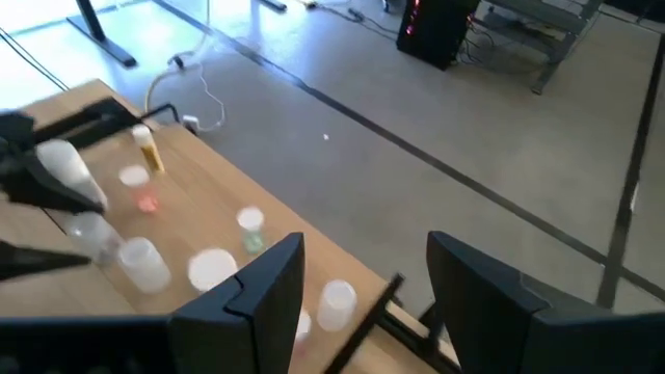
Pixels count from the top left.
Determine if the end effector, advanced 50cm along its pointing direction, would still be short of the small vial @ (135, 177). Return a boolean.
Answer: False
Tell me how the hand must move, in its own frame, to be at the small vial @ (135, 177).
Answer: 23.4cm left, 6.1cm down and 24.9cm forward.
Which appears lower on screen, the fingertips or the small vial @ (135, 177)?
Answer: The fingertips.
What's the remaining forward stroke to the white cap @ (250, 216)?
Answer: About 22.0cm.
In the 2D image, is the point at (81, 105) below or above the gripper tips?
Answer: Above.
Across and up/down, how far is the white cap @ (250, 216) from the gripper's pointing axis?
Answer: 10.3cm left and 9.5cm down.
